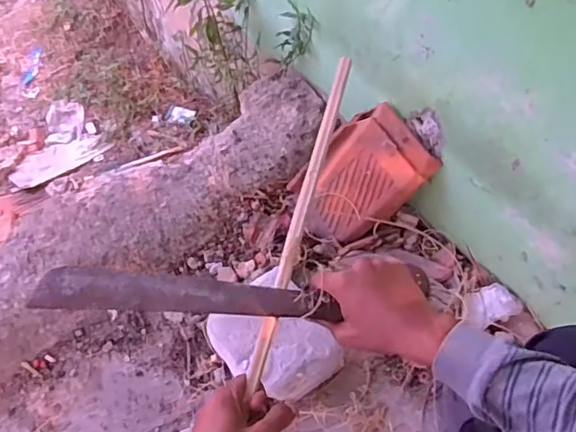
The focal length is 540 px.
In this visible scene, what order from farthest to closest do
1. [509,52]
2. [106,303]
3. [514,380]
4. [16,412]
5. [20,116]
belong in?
[20,116] > [16,412] > [509,52] > [106,303] > [514,380]

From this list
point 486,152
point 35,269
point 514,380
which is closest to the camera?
point 514,380

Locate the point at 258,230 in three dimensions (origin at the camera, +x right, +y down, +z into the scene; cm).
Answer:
(-6.8, 3.5, 125.8)

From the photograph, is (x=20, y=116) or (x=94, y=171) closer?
(x=94, y=171)

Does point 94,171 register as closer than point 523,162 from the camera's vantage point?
No

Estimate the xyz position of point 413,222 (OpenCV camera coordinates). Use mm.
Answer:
(286, 16, 1207)

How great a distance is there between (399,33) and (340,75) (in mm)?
351

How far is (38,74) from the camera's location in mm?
2519

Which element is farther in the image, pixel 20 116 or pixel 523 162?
pixel 20 116

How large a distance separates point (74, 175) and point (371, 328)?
1711 mm

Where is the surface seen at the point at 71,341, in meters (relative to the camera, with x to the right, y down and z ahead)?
(-0.459, 0.268, 1.145)

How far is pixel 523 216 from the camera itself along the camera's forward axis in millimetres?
957

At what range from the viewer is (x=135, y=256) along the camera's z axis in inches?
47.27

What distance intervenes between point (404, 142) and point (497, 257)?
29.8cm

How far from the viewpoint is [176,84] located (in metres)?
2.12

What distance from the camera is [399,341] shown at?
50.7cm

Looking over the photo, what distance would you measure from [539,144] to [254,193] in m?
0.66

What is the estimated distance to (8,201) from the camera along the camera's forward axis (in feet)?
6.16

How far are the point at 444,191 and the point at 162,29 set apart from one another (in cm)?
161.1

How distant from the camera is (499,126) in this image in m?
0.91

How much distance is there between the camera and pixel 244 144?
1341mm

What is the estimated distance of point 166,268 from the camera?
4.017ft

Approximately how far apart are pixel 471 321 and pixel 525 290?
0.12 metres
